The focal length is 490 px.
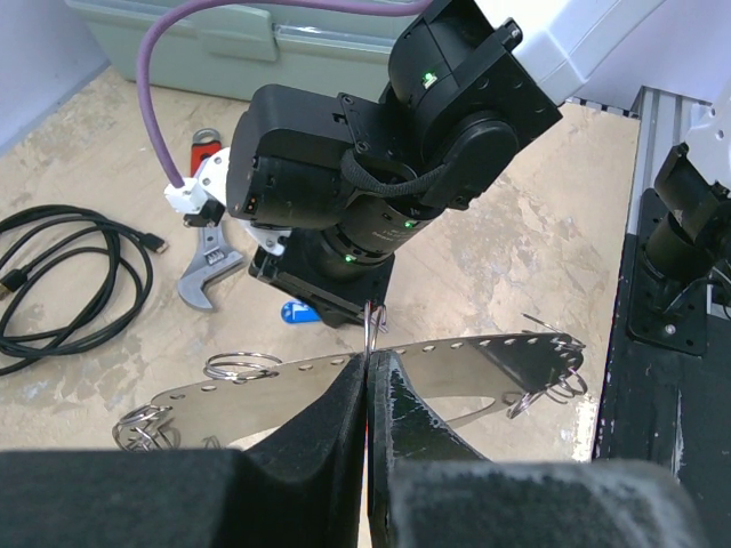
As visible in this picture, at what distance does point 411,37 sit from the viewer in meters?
0.247

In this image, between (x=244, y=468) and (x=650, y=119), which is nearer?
(x=244, y=468)

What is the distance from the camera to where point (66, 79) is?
68.4cm

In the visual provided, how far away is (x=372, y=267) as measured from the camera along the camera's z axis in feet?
1.117

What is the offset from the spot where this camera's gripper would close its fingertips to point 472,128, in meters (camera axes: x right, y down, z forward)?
(0.046, -0.093, 0.075)

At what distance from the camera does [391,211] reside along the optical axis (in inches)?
10.54

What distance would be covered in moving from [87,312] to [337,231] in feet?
0.958

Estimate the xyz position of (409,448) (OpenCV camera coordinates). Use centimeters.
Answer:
(0.7, 2.8, 7.9)

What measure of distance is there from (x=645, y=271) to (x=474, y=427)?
0.240 metres

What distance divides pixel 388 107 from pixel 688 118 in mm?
546

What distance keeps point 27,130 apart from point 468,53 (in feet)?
2.042

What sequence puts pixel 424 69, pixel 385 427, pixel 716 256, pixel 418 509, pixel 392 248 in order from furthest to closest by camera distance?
pixel 716 256 > pixel 392 248 > pixel 424 69 > pixel 385 427 > pixel 418 509

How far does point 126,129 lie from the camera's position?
24.69 inches

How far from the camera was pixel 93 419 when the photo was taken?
42.3 centimetres

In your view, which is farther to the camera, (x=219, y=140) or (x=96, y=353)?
(x=219, y=140)

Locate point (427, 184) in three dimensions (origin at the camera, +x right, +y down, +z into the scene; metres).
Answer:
(0.031, -0.044, 0.242)

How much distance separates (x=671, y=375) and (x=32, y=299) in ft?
1.970

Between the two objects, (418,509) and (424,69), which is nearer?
(418,509)

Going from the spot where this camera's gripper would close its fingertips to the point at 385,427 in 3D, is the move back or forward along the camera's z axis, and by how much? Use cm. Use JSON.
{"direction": "back", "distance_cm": 6.0}

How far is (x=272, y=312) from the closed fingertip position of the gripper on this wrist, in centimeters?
33.8

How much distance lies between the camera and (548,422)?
0.406 metres

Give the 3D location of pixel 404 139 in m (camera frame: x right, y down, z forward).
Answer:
(0.021, -0.071, 0.259)

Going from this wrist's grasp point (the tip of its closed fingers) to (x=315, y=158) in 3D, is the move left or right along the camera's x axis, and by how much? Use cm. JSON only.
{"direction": "left", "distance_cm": 2.7}

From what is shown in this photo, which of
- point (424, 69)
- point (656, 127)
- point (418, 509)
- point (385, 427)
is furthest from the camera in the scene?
point (656, 127)

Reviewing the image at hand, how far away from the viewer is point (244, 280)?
49.5cm

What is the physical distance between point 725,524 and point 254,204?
0.412m

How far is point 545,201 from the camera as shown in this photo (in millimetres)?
545
